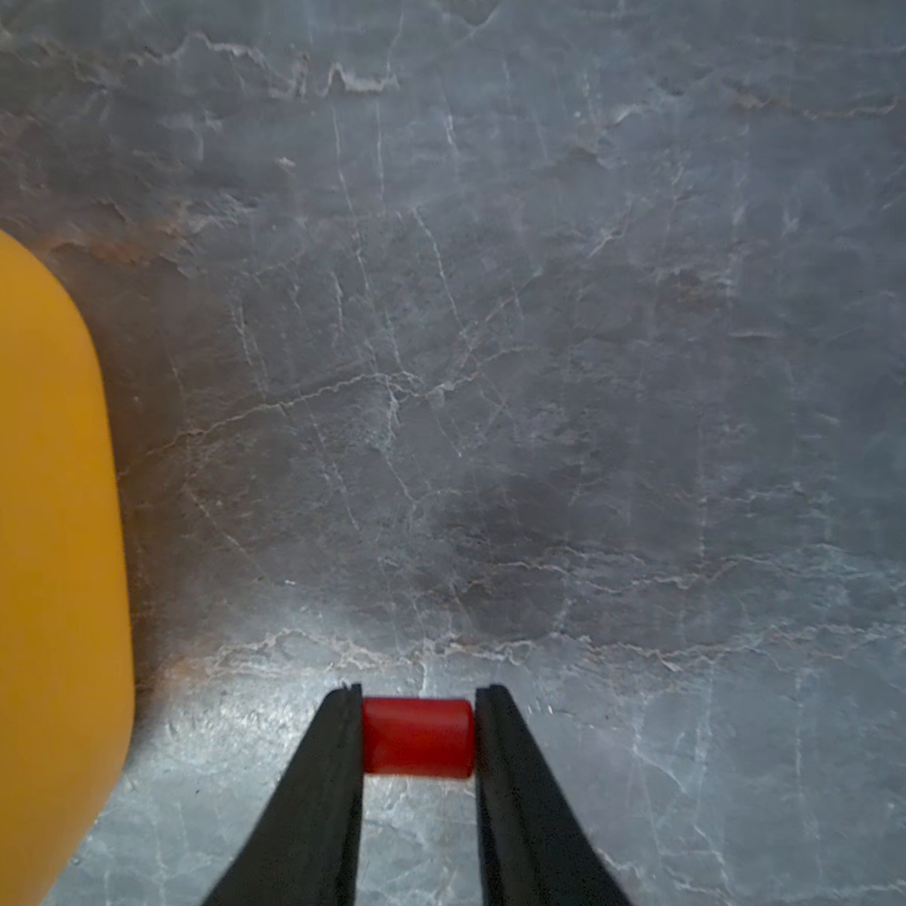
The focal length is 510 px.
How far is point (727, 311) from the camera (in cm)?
12.1
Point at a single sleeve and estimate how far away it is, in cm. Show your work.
Position in the image: (416, 737)
Edge pixels: (364, 737), (475, 739)
Apparent span = sqrt((475 - 364)**2 + (739 - 737)**2) = 111 px
Physical span ~ 1.8 cm
Distance from the camera = focal length * physical span / apparent span = 510 * 1.8 / 111 = 8.3 cm
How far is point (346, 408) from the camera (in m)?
0.12
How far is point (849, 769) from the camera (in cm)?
12.7
